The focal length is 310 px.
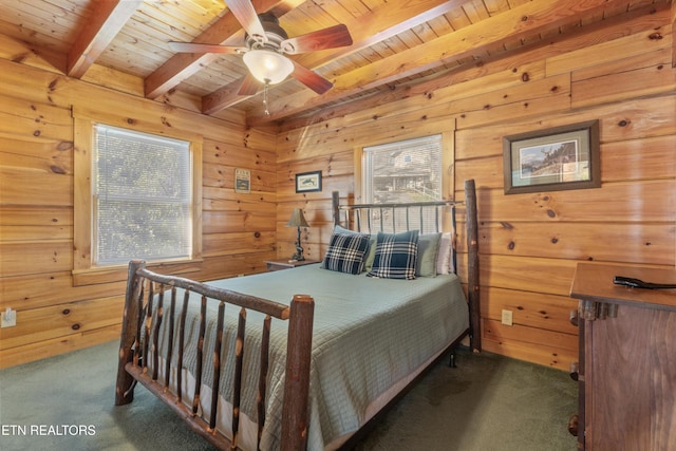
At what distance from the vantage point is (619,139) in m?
2.07

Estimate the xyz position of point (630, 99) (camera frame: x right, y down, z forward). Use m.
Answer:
(1.93, -0.83, 2.04)

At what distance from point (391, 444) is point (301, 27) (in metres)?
2.60

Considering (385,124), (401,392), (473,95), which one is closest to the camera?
(401,392)

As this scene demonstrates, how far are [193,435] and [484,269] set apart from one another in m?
2.32

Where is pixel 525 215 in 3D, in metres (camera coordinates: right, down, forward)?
(1.46, -0.07, 2.41)

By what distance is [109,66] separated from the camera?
9.00 feet

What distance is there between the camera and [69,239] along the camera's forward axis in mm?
2562

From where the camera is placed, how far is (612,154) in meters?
2.09

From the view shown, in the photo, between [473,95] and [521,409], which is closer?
[521,409]

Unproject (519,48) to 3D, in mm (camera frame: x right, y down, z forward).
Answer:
(1417, -1388, 2418)

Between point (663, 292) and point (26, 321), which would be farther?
point (26, 321)

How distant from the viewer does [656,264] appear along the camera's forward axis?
1952 mm

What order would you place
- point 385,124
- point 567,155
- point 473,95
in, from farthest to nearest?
point 385,124, point 473,95, point 567,155

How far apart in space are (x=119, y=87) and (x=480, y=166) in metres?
3.29

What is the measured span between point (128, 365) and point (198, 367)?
0.73m

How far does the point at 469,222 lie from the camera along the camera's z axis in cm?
253

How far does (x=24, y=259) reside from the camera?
2363 millimetres

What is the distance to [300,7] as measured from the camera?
6.47ft

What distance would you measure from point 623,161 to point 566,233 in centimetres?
58

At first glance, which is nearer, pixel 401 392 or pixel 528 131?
pixel 401 392

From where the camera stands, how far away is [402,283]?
7.32 ft

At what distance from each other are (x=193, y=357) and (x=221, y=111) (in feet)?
9.63
